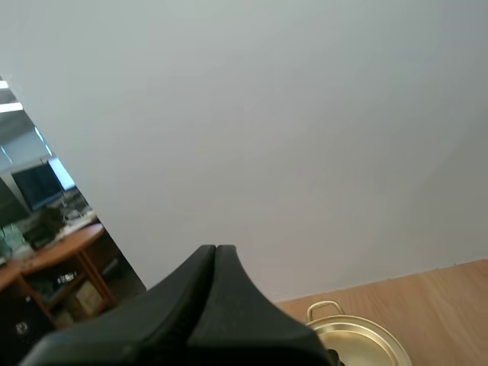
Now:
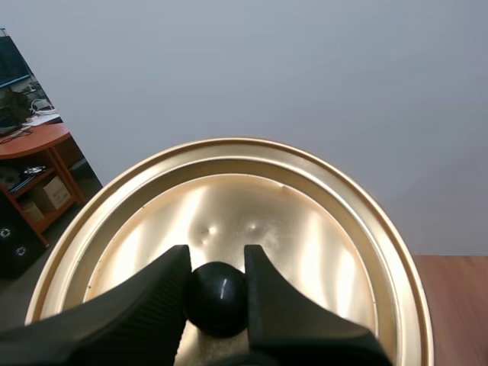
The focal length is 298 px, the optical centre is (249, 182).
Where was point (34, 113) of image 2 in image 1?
[66, 224]
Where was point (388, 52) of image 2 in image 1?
[349, 72]
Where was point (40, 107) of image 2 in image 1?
[71, 217]
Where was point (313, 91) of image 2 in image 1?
[294, 121]
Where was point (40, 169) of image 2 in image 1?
[71, 276]
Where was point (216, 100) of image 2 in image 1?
[212, 149]
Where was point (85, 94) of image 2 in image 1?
[100, 171]
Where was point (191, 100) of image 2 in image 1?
[191, 154]
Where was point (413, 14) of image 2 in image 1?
[359, 38]
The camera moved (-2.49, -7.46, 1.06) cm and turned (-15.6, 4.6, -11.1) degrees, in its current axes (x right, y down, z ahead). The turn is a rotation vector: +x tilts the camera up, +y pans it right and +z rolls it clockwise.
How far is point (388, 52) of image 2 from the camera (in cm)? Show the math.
Match in image 1: (349, 72)
Lens distortion: small
With the camera's turn undone = (349, 72) rotated by (15.6, -4.6, 11.1) degrees = (365, -5)
Disparity in y = -5 - 52 = -57 px
Pixels from centre = -5 - 182 = -187 px
Depth = (focal length · move down - pixels from centre · move ahead) / disparity = (298 · (-7.46) - (-187) · 1.06) / (-57) = (-2223.08 - (-198.22)) / (-57) = -2024.86 / (-57) = 35.5 cm
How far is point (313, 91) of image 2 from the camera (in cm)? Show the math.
Match in image 1: (294, 121)
Lens distortion: small
With the camera's turn undone = (294, 121) rotated by (15.6, -4.6, 11.1) degrees = (293, 40)
Disparity in y = 40 - 91 = -51 px
Pixels from centre = 40 - 182 = -142 px
Depth = (focal length · move down - pixels from centre · move ahead) / disparity = (298 · (-7.46) - (-142) · 1.06) / (-51) = (-2223.08 - (-150.52)) / (-51) = -2072.56 / (-51) = 40.6 cm
